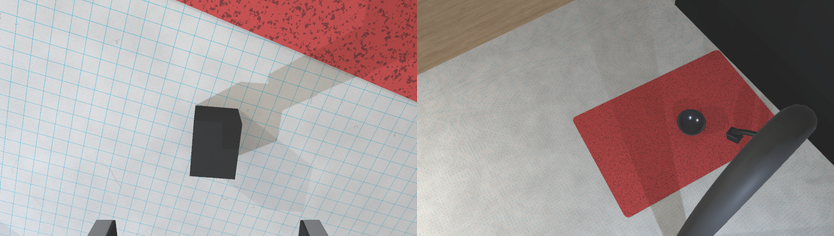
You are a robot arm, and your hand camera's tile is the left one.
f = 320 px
Along the camera's optical axis, how much farther is the point at column 266, row 226 than the point at column 237, row 101 in mm? -> I'd say 33 mm.
Along the camera's optical axis, how much farther is the point at column 160, row 214 than the point at column 218, row 96 in mm? -> I'd say 30 mm.
Along the camera's optical axis, how much farther is the point at column 151, row 235 than the point at column 221, row 163 in mm? -> I'd say 49 mm.
